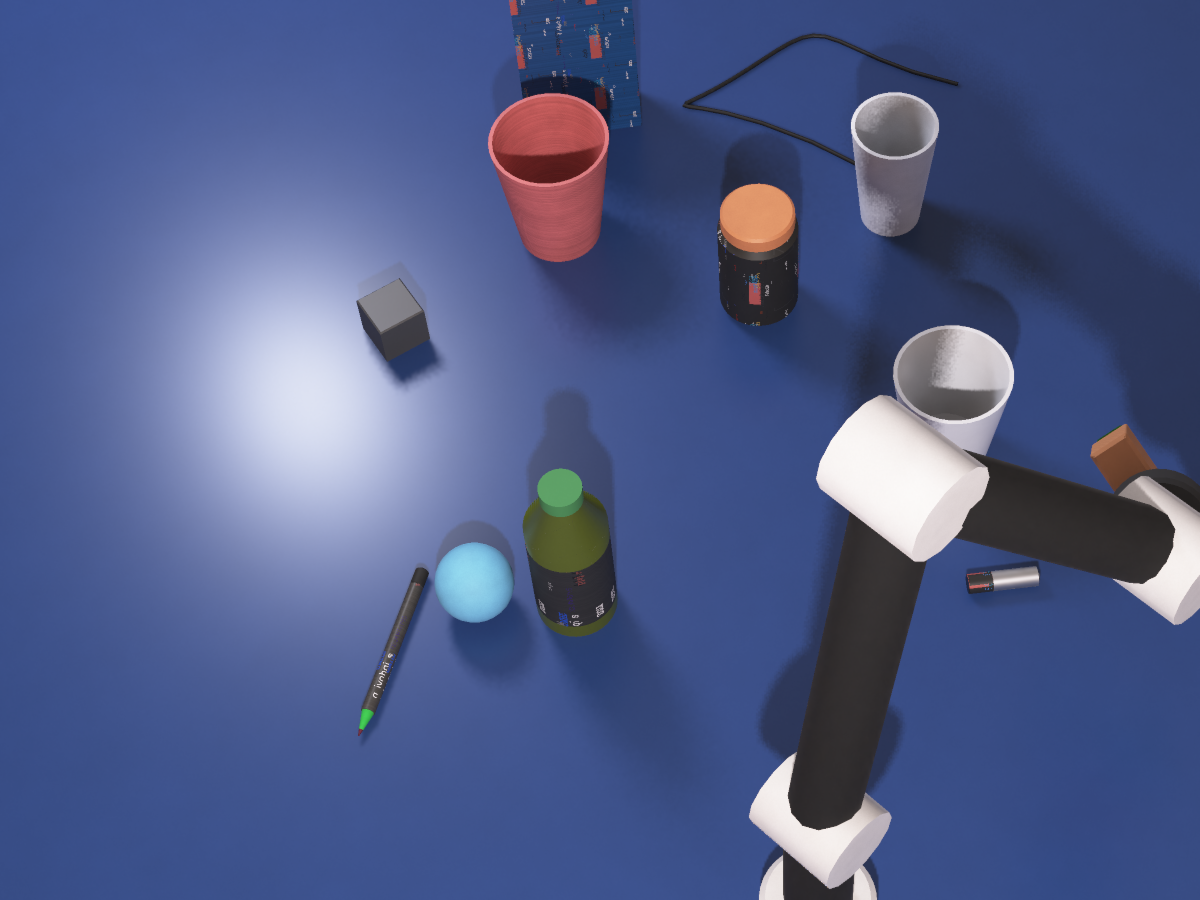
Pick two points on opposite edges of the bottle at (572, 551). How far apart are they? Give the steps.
Physical size ≈ 5.7 cm
Endpoints: (528, 558), (611, 546)
Size in pixels = √((611 - 528)² + (558 - 546)²) = 84 px
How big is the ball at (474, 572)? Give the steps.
Physical size ≈ 5.5 cm
Endpoints: (474, 543), (474, 622)
Size in pixels = 622 - 543 = 79 px
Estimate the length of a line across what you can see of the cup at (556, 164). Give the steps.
Physical size ≈ 12.8 cm
Endpoints: (532, 96), (588, 249)
Size in pixels = √((588 - 532)² + (249 - 96)²) = 163 px
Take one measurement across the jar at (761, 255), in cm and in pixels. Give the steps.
Physical size ≈ 5.9 cm
Endpoints: (718, 255), (797, 255)
Size in pixels = 797 - 718 = 79 px
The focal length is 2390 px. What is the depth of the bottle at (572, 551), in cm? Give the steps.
Distance from the camera = focal length · physical size / size in pixels = 2390 · 5.7 / 84 = 162.2 cm
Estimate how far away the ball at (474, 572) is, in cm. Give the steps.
Distance from the camera = focal length · physical size / size in pixels = 2390 · 5.5 / 79 = 166.4 cm
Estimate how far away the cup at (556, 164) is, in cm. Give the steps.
Distance from the camera = focal length · physical size / size in pixels = 2390 · 12.8 / 163 = 187.7 cm
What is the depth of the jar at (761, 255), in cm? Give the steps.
Distance from the camera = focal length · physical size / size in pixels = 2390 · 5.9 / 79 = 178.5 cm
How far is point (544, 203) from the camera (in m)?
1.806
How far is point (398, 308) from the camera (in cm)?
182.2
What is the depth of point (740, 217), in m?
1.759
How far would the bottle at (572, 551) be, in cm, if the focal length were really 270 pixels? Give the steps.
Distance from the camera = focal length · physical size / size in pixels = 270 · 5.7 / 84 = 18.3 cm
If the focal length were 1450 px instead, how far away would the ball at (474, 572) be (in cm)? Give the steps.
Distance from the camera = focal length · physical size / size in pixels = 1450 · 5.5 / 79 = 100.9 cm
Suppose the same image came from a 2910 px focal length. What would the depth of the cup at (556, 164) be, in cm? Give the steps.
Distance from the camera = focal length · physical size / size in pixels = 2910 · 12.8 / 163 = 228.5 cm
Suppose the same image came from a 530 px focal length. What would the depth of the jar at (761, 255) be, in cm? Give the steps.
Distance from the camera = focal length · physical size / size in pixels = 530 · 5.9 / 79 = 39.6 cm
